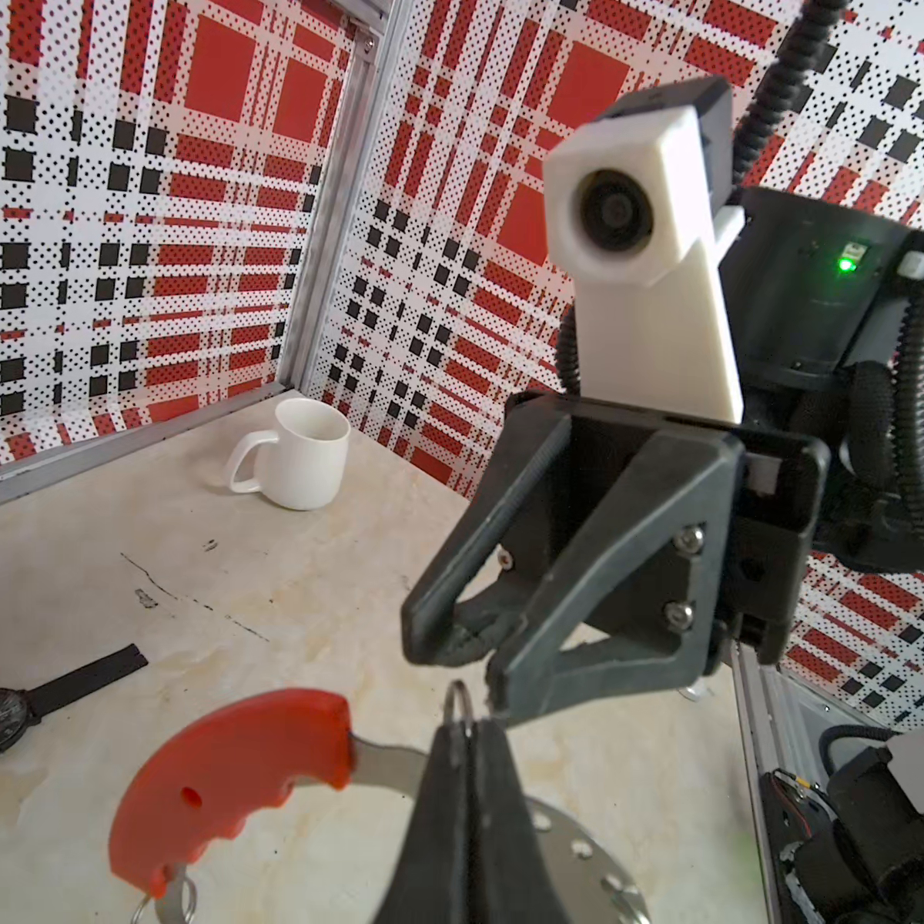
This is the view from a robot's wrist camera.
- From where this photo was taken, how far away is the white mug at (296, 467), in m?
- ~0.539m
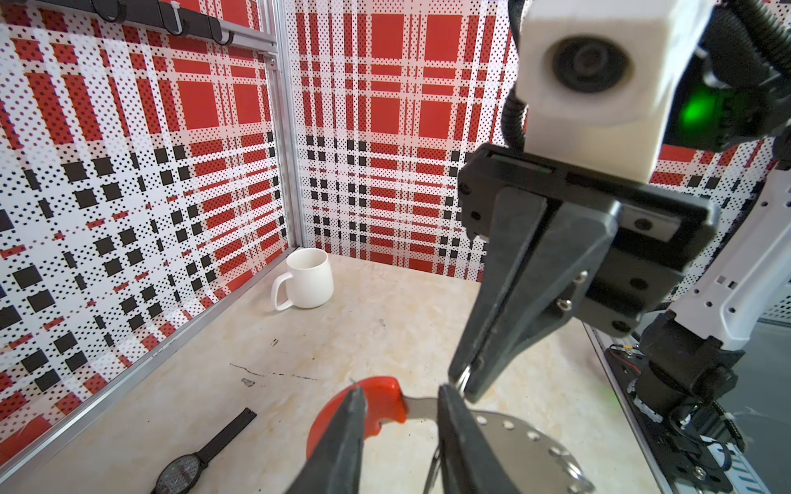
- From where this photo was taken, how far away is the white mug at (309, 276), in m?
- ~0.528m
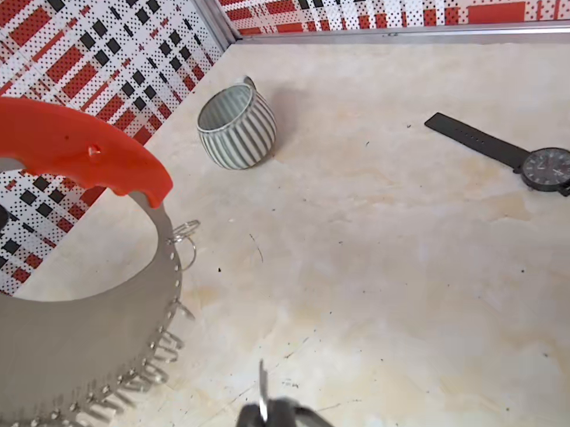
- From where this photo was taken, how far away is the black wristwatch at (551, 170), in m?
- ~0.324m
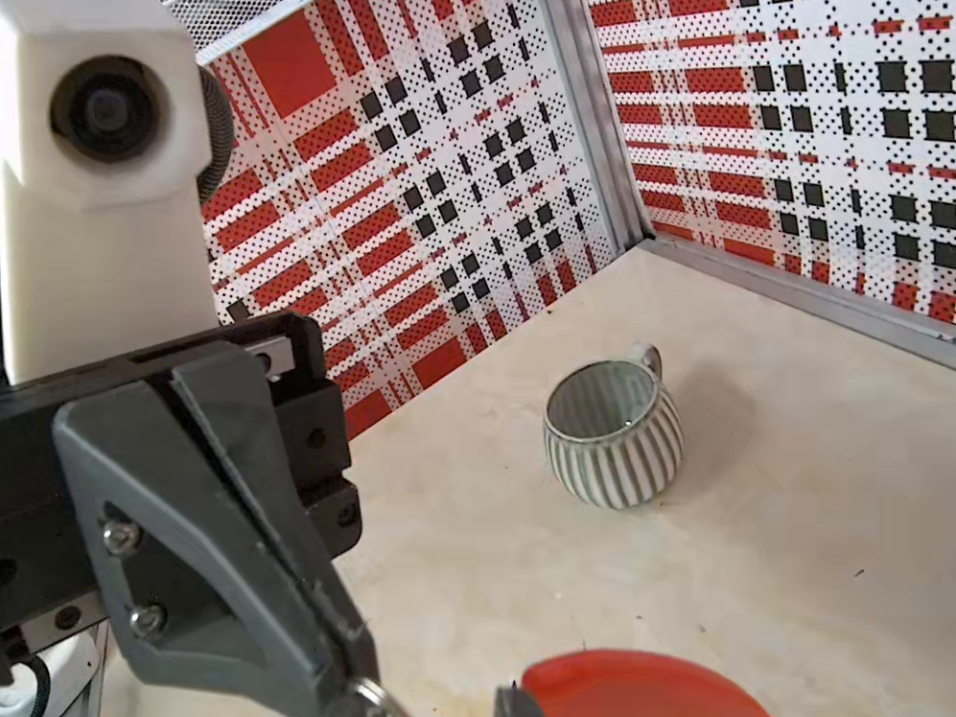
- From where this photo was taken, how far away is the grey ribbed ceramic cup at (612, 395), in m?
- ~0.511m
